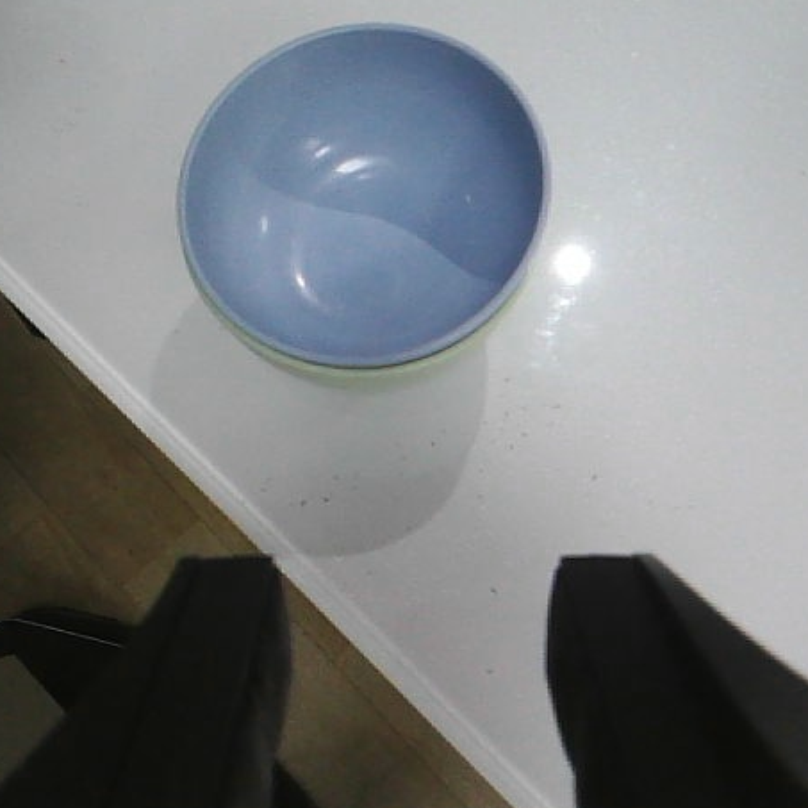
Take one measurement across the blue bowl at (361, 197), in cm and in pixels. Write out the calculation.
True size ≈ 13.0 cm
Opposite edges: (179, 196), (541, 196)
Apparent size = 541 - 179 = 362 px
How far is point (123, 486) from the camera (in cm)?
114.8
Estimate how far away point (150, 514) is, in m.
1.133
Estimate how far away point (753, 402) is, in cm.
36.0
